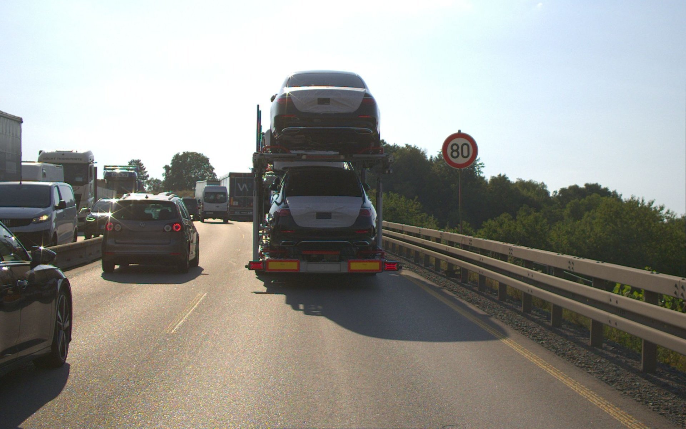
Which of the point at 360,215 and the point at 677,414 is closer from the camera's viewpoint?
the point at 677,414

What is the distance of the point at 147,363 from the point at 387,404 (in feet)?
9.58

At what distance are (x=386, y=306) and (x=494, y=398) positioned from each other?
794cm

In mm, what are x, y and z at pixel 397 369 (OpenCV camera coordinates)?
(520, 1442, 11178)

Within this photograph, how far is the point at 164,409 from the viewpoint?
8787mm

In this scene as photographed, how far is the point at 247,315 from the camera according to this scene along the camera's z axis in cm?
1599

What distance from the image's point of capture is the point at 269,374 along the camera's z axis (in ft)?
35.0

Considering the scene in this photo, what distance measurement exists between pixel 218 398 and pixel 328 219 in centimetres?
1085

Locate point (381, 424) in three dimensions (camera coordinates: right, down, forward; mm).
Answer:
(276, 1455, 8380)

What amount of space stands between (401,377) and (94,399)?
2.74 meters

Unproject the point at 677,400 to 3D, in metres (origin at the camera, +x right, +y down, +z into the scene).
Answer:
(2.65, 1.49, 9.64)

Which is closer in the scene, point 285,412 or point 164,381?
point 285,412

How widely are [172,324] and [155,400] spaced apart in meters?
5.44

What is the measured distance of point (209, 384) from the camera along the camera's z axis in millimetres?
10129

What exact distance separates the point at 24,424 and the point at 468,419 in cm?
304

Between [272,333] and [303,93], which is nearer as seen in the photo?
[272,333]

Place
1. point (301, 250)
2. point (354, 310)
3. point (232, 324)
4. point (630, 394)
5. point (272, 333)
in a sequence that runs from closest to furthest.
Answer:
1. point (630, 394)
2. point (272, 333)
3. point (232, 324)
4. point (354, 310)
5. point (301, 250)

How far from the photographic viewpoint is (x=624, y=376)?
10862 millimetres

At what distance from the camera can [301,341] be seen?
13272mm

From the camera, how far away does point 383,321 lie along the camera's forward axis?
1556cm

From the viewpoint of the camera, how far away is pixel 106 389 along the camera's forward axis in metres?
9.65

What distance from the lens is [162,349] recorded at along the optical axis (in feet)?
40.3

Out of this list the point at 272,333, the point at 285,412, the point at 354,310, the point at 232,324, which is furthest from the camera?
the point at 354,310
